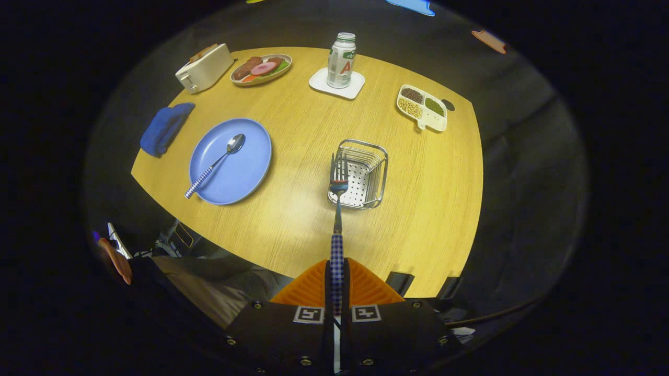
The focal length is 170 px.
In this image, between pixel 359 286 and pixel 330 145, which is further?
pixel 330 145

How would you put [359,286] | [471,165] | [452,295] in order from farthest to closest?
[471,165] > [452,295] > [359,286]

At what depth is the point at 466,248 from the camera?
0.322m

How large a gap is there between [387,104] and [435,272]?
0.485 metres

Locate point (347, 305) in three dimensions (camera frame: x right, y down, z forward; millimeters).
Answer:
(5, 69, 75)

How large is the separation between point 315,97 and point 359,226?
1.191ft

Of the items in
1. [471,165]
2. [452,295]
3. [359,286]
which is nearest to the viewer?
[359,286]

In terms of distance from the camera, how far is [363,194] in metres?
0.321

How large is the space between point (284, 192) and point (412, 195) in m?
0.255

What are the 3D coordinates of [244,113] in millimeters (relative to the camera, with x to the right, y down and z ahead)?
(-237, -236, 341)

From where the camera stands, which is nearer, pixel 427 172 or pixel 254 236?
pixel 254 236

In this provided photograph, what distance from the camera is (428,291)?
302mm

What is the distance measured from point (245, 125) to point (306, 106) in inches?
5.95

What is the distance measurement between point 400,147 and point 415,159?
45 millimetres

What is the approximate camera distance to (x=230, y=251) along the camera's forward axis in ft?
0.921

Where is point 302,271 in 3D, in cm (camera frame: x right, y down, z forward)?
(-6.8, 16.6, 29.1)

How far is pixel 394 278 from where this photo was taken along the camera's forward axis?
11.20 inches

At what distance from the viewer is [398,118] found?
0.363 m

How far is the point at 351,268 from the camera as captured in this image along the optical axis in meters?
0.123

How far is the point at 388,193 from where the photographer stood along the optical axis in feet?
1.081

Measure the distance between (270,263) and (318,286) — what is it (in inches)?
9.42

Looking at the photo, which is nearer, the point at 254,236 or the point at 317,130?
the point at 254,236

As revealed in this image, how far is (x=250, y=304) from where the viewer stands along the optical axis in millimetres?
63
